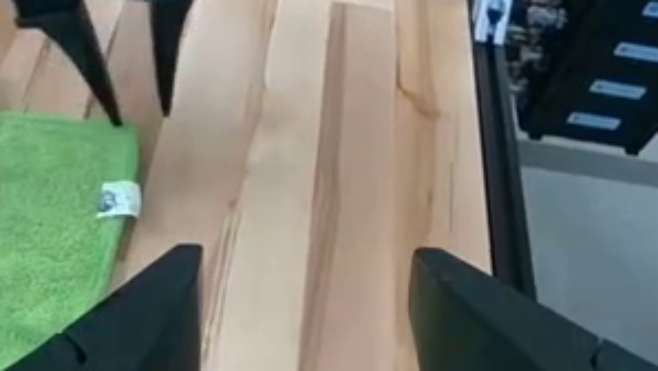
Query: Which one is more in the foreground, point (519, 104) or point (500, 338)? Tell me briefly.
Result: Comparing how far point (519, 104) and point (500, 338) are from the camera, the nearer is point (500, 338).
Query: depth of point (160, 327)
Report lengths in centimetres. Tell me briefly.
Result: Relative to the camera, point (160, 327) sits at a depth of 8 cm.
Query: farther from camera: point (407, 352) than point (385, 184)? Return a boolean.
Result: false
Query: Please verify whether the lens is less than 20 cm from point (82, 32). Return a boolean.
Result: false
Query: Could you work out the distance between point (407, 352) and point (500, 338), in centimetres? Tell me briefly.
Result: The vector from point (407, 352) to point (500, 338) has a length of 27 cm.
Query: How much distance lies between point (82, 32) and point (519, 104), point to point, in centimetres? Tell me briefly.
Result: The distance from point (82, 32) to point (519, 104) is 45 cm.
